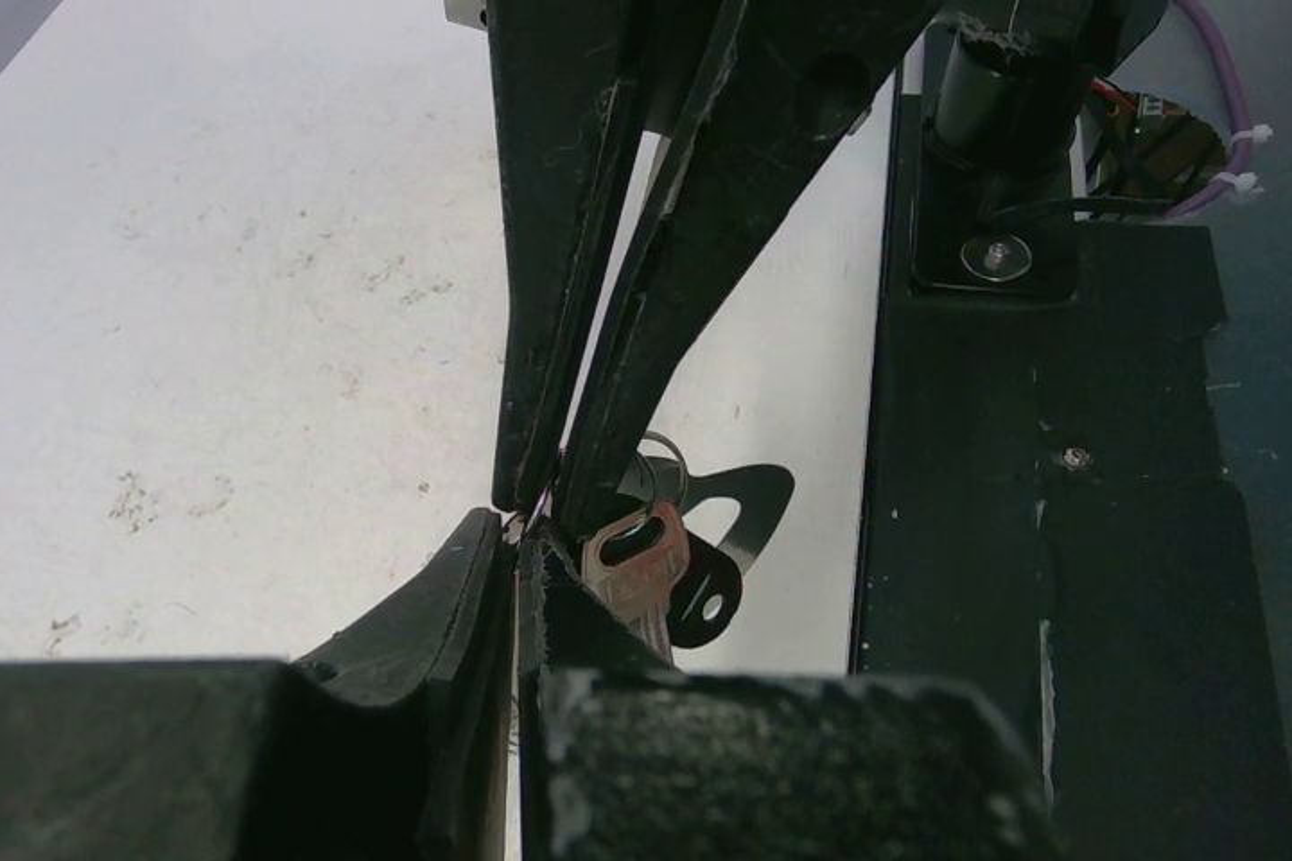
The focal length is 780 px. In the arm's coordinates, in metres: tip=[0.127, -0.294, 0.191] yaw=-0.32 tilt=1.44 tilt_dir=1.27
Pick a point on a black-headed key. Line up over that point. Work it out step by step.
Black-headed key: pixel (704, 601)
Where the gripper would land: (514, 528)
Gap right in the picture: about 0.035 m
Gap up in the picture: about -0.006 m
Picture right, in the arm's axes = (cos(yaw), sin(yaw)) = (cos(-0.32), sin(-0.32)) = (0.949, -0.315)
Picture up, in the arm's axes = (-sin(yaw), cos(yaw)) = (0.315, 0.949)
Move = gap right * picture right + gap up * picture up = 0.035 * (0.949, -0.315) + (-0.006) * (0.315, 0.949) = (0.031, -0.017) m
Target = tip + move = (0.127, -0.294) + (0.031, -0.017) = (0.158, -0.311) m
Distance to move = sqrt(0.031^2 + (-0.017)^2) = 0.035 m
Already lined up (within 0.02 m)? 0.035 >= 0.02, so no
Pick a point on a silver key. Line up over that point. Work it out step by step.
Silver key: pixel (637, 556)
Where the gripper would land: (514, 528)
Gap right in the picture: about 0.023 m
Gap up in the picture: about -0.007 m
Picture right, in the arm's axes = (cos(yaw), sin(yaw)) = (cos(-0.32), sin(-0.32)) = (0.949, -0.315)
Picture up, in the arm's axes = (-sin(yaw), cos(yaw)) = (0.315, 0.949)
Move = gap right * picture right + gap up * picture up = 0.023 * (0.949, -0.315) + (-0.007) * (0.315, 0.949) = (0.020, -0.014) m
Target = tip + move = (0.127, -0.294) + (0.020, -0.014) = (0.147, -0.308) m
Distance to move = sqrt(0.020^2 + (-0.014)^2) = 0.024 m
Already lined up (within 0.02 m)? 0.024 >= 0.02, so no
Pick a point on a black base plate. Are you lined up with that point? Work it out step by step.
Black base plate: pixel (1041, 592)
Where the gripper would land: (514, 528)
Gap right in the picture: about 0.167 m
Gap up in the picture: about 0.043 m (measured parallel to the ground, though from here the point appears below the landing spot)
Picture right, in the arm's axes = (cos(yaw), sin(yaw)) = (cos(-0.32), sin(-0.32)) = (0.949, -0.315)
Picture up, in the arm's axes = (-sin(yaw), cos(yaw)) = (0.315, 0.949)
Move = gap right * picture right + gap up * picture up = 0.167 * (0.949, -0.315) + 0.043 * (0.315, 0.949) = (0.172, -0.012) m
Target = tip + move = (0.127, -0.294) + (0.172, -0.012) = (0.299, -0.306) m
Distance to move = sqrt(0.172^2 + (-0.012)^2) = 0.172 m
Lined up (within 0.02 m)? 0.172 >= 0.02, so no
